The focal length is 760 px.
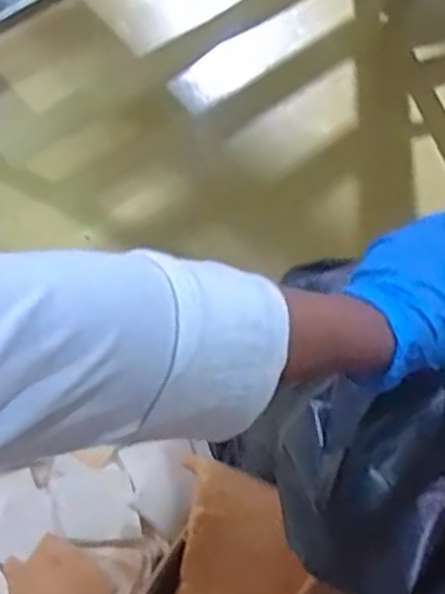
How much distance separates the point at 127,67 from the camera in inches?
48.82

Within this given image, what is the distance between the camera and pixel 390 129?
1.31m

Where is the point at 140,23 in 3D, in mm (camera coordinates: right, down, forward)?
(-149, -459, 1399)

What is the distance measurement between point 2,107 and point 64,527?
67.6cm

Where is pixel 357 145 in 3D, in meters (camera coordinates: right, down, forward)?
(0.203, -0.225, 1.266)

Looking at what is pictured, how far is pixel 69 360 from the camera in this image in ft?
0.92

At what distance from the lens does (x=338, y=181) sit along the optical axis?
127.6cm

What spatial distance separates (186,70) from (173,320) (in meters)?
1.07

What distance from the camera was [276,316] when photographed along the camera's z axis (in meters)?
0.35

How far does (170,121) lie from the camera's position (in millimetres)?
1221

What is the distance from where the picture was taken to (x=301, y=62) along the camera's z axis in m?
1.34

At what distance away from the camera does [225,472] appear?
2.222 feet

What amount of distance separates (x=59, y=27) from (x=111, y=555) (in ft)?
2.76

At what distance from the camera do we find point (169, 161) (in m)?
1.24

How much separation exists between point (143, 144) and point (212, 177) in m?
0.12

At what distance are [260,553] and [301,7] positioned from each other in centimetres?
100.7

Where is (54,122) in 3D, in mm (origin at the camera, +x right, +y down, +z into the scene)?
(-260, -259, 1195)
